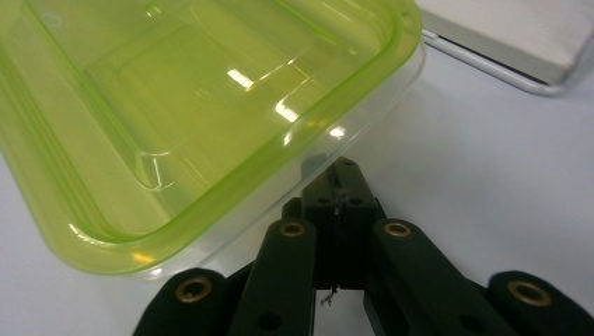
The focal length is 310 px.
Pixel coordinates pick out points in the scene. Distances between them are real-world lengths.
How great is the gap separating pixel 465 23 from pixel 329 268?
0.118 m

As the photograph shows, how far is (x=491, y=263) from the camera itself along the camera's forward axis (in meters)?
0.100

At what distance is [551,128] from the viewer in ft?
0.390

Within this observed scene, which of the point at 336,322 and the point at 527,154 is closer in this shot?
the point at 336,322

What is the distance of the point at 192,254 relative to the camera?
97mm

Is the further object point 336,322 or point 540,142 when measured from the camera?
point 540,142

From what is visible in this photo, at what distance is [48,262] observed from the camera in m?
0.113

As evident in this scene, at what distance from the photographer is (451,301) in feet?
0.164

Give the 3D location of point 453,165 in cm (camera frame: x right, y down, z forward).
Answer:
(6.0, -0.1, 11.6)

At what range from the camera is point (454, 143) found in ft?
0.393

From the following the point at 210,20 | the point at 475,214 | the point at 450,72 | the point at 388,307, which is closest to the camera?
the point at 388,307

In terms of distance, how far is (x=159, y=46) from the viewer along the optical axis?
0.170 meters

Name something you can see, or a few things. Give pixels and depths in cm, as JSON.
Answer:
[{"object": "box", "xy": [210, 126], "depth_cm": 13.9}]

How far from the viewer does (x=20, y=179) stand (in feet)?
0.389

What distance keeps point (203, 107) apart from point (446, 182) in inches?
4.39

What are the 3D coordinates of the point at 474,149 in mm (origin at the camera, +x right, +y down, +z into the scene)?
(69, -7, 118)

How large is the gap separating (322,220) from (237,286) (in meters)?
0.026

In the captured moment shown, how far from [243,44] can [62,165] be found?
0.340 feet
